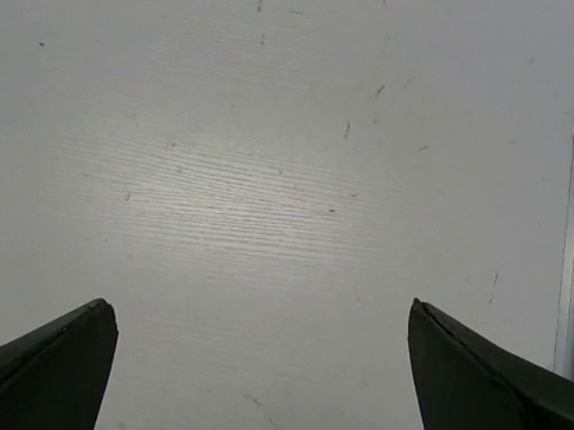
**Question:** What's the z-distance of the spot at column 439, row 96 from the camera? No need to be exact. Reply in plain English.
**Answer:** It's about 46 centimeters away.

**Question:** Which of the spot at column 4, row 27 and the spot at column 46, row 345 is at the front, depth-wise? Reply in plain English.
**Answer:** the spot at column 46, row 345

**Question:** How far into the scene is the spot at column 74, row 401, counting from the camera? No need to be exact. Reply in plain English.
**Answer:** Close to 12 centimeters.

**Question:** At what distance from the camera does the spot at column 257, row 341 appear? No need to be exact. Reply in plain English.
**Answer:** That's 42 centimeters.

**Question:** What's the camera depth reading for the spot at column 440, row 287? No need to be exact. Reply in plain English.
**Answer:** I'd say 43 centimeters.

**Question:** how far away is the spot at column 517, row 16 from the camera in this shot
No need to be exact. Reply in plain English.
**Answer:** Around 48 centimeters.

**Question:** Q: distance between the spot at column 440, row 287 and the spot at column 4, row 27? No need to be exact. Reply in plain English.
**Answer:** Looks like 42 centimeters.

